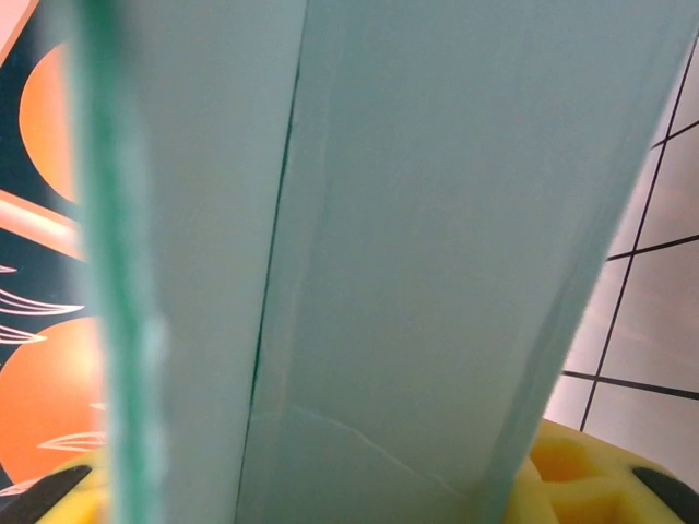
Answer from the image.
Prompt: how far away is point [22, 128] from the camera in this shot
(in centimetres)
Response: Around 54.9 cm.

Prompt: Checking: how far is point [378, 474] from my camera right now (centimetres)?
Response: Estimated at 6.1 cm.

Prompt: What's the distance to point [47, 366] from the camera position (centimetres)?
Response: Looks like 51.6 cm.

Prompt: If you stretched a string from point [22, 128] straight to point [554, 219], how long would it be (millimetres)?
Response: Around 686 mm, point to point.

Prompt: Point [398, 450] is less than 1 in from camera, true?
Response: no

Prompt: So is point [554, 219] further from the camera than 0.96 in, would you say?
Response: yes

